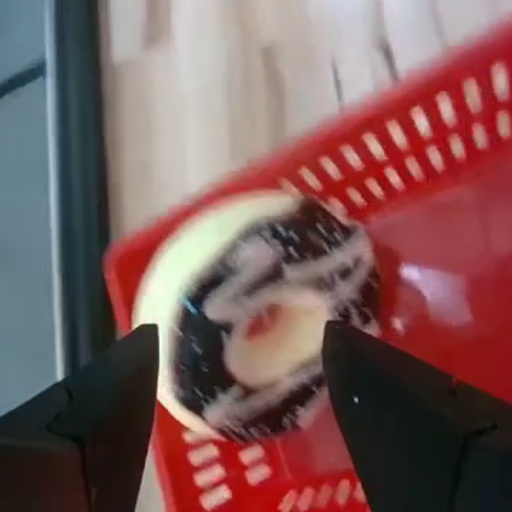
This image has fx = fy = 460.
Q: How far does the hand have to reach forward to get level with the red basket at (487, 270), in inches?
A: About 1.8 in along the axis.
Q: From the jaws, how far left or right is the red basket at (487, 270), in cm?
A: Just about 8.4 cm to the right.
